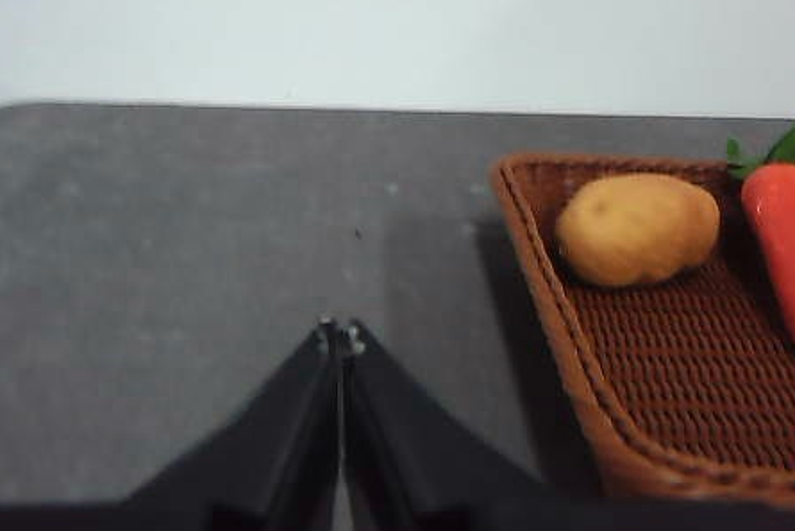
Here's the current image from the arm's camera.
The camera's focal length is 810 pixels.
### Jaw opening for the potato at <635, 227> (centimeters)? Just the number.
6.2

